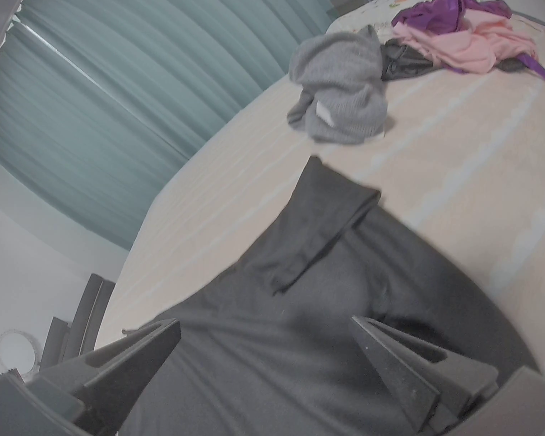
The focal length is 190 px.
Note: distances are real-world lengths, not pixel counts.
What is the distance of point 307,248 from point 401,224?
0.270 feet

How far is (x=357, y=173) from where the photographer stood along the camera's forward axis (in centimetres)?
19.3

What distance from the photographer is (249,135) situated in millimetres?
526

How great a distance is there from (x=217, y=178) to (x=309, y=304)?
0.424 metres

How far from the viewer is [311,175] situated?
210 millimetres

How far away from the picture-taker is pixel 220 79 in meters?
1.093

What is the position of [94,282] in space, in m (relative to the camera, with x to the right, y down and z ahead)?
(-1.976, 0.699, 1.459)

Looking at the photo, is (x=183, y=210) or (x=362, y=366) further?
(x=183, y=210)

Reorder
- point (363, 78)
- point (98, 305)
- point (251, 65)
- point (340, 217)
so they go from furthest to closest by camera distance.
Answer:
point (98, 305) → point (251, 65) → point (363, 78) → point (340, 217)

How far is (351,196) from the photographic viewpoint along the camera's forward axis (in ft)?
0.550

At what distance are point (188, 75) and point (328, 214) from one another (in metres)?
1.436

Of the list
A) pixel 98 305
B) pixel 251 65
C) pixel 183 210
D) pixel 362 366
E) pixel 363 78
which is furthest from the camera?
pixel 98 305

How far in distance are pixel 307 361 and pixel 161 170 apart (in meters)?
1.730

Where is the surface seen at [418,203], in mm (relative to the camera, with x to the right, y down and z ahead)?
(121, -14, 133)

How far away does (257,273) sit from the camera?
188 mm

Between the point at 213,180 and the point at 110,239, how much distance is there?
2.336 meters

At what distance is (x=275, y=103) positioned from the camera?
582mm

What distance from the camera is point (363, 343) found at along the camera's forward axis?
73mm

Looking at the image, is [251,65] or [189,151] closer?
[251,65]

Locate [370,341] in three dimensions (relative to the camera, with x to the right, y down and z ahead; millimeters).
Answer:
(45, 54, 67)

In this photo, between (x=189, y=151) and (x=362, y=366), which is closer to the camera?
(x=362, y=366)

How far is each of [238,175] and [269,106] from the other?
39.6 centimetres

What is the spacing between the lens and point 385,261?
0.402 ft
